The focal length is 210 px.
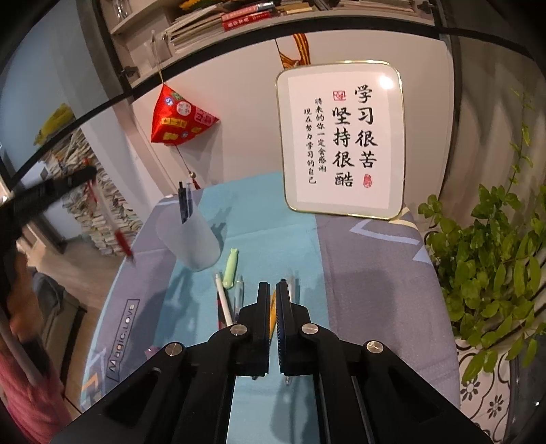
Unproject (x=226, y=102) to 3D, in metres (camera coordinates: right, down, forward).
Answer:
(-0.132, -0.381, 0.517)

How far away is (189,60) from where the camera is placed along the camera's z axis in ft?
1.403

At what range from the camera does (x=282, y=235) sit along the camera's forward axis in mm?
326

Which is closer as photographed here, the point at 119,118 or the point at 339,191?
the point at 339,191

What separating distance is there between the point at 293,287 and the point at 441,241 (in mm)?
449

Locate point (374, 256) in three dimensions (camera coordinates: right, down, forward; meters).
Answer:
(0.138, 0.031, 0.256)

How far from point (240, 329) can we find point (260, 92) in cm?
59.7

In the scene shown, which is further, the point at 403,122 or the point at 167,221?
the point at 167,221

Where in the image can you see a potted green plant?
[491,266]

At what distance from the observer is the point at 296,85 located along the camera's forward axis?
26.3cm

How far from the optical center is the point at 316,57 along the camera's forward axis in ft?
1.302

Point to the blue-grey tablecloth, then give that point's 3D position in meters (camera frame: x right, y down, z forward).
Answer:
(369, 273), at (0.123, 0.051, 0.243)

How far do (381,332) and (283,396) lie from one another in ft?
0.413

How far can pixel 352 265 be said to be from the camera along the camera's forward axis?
0.258 meters

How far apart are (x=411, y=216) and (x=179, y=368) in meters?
0.347

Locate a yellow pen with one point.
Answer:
[272, 314]

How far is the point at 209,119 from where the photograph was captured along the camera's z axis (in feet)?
1.739

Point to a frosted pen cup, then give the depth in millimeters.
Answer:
[189,235], 274 millimeters

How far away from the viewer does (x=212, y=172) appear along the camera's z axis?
0.711 metres

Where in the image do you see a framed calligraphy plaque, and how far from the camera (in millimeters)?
[341, 140], 272 millimeters

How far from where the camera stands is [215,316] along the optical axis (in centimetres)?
26.0

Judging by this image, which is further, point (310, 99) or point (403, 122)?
point (310, 99)

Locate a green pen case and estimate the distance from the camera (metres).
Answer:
[230,268], 0.298 metres
